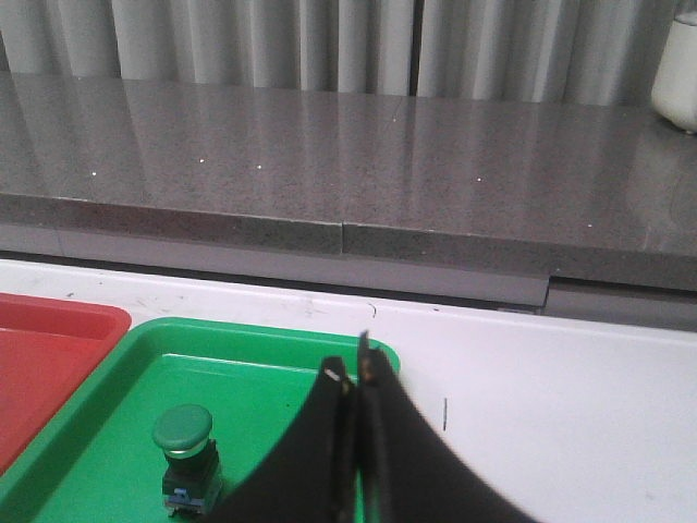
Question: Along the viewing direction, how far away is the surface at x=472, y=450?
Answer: 0.433 metres

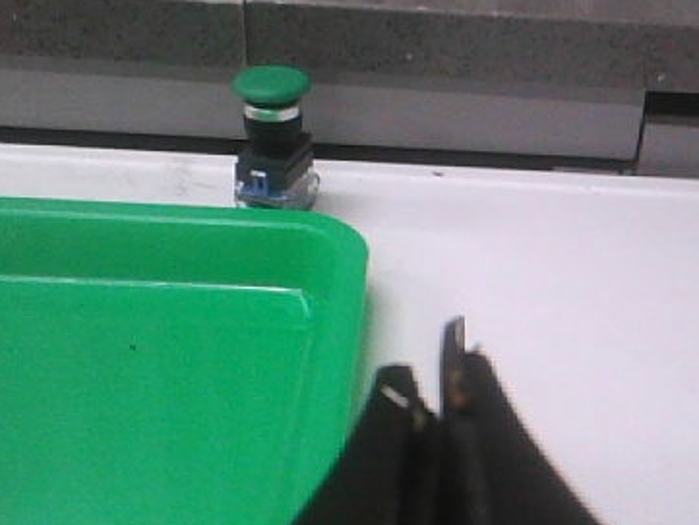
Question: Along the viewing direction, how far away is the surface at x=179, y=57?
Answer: 0.528 metres

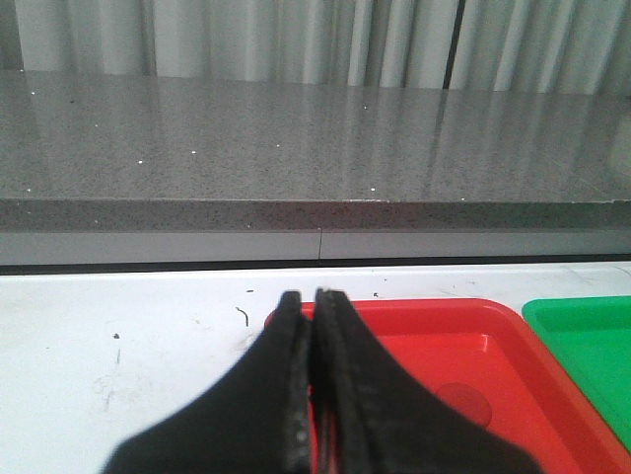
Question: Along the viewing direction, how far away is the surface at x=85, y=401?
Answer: 0.411 metres

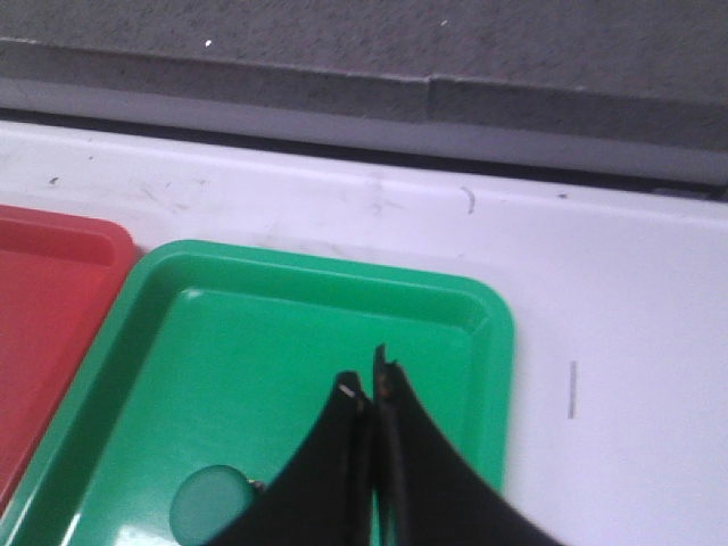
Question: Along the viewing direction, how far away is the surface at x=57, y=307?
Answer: 0.403 metres

